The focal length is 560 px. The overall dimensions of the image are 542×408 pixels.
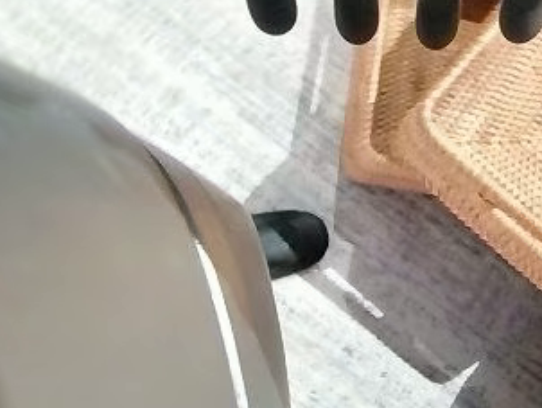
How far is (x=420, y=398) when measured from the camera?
57.8 centimetres

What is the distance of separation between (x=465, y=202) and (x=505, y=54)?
0.540ft

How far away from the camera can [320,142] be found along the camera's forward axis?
609 millimetres

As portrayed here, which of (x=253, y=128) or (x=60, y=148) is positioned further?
(x=253, y=128)

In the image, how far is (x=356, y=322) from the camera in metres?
0.585

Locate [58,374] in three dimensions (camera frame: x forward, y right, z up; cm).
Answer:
(9.2, -3.0, -2.4)

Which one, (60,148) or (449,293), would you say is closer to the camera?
(60,148)

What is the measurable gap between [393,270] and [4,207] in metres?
0.525

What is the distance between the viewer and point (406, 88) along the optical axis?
59.2 cm

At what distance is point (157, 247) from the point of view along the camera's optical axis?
0.113 m

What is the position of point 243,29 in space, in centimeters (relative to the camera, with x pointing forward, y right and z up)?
(62.3, -3.1, 19.5)

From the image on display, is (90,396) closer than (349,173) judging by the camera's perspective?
Yes

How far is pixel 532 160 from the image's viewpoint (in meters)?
0.485

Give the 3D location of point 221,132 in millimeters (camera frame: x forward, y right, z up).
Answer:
(607, -51, 77)

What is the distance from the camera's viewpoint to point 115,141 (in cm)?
12.7

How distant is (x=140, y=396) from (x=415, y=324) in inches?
20.81

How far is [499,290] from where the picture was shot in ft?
1.947

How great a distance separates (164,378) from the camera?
0.328ft

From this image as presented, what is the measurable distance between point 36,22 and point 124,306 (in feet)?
1.940

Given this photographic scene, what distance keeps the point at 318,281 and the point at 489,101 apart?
0.831 feet
